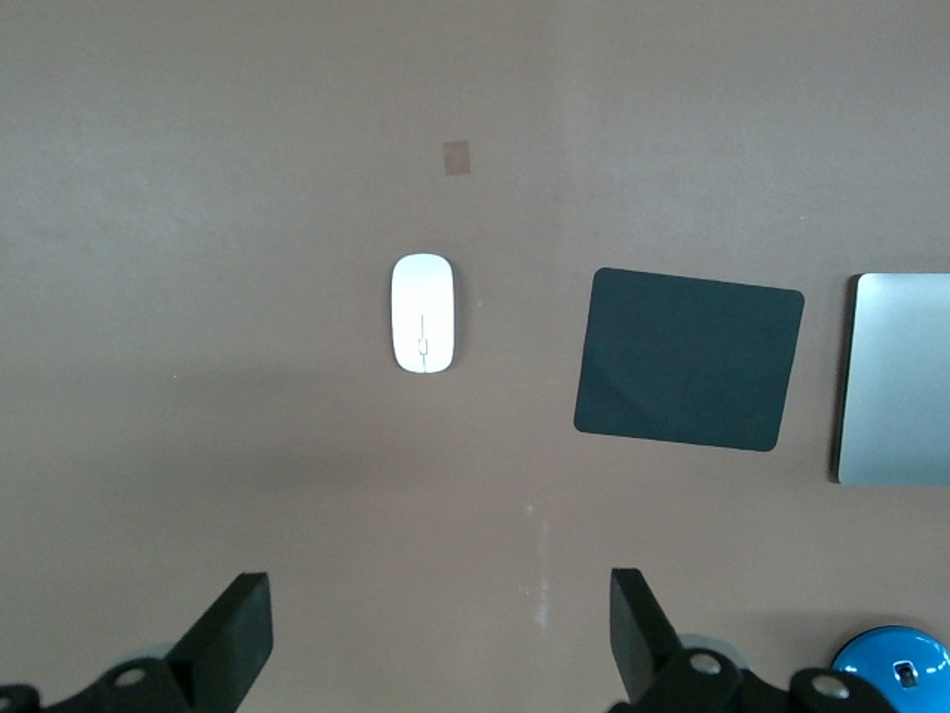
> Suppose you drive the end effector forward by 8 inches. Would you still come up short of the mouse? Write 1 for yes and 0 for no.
1
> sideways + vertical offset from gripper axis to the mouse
1.7 inches left and 4.1 inches up should do it.
